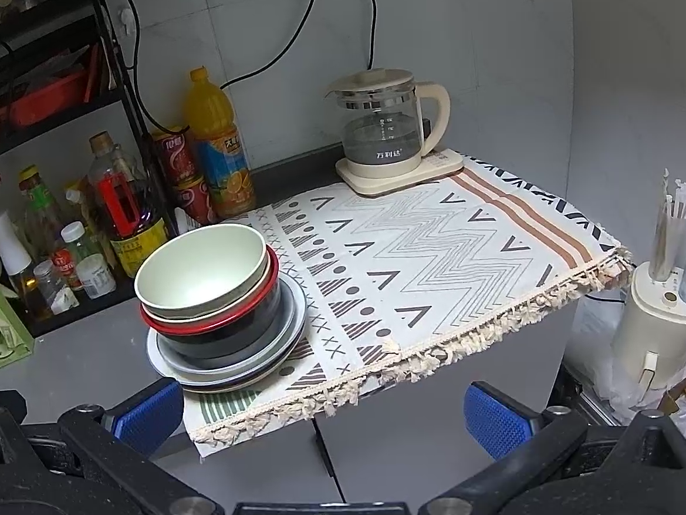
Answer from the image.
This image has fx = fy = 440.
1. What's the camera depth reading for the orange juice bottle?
67.1 cm
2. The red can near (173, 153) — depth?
70.5 cm
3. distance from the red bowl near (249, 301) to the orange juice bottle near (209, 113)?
40.1 cm
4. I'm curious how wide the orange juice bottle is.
7.9 cm
